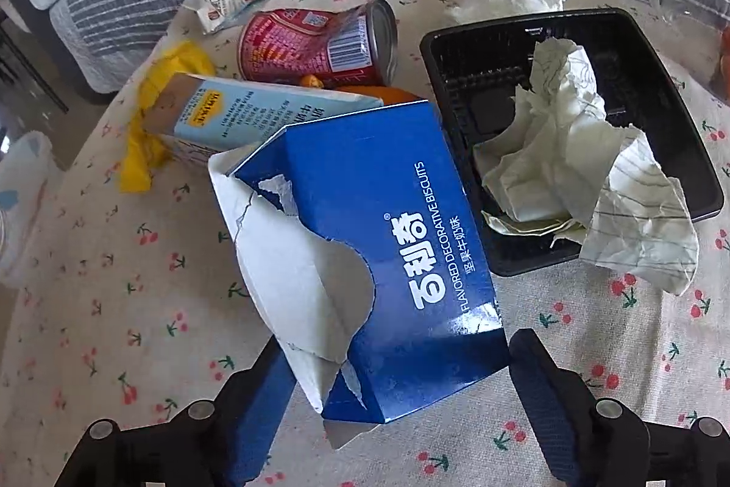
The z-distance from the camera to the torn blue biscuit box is 10.2 centimetres.
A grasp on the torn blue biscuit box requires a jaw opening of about 6.5 centimetres.
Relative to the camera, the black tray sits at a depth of 16.3 centimetres.
